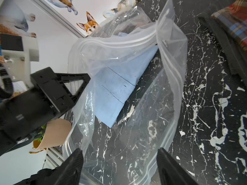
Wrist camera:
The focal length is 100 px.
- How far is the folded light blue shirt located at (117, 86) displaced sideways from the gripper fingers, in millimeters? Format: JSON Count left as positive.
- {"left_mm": 11}
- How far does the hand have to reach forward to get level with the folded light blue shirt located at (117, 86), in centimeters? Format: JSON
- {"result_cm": 24.3}
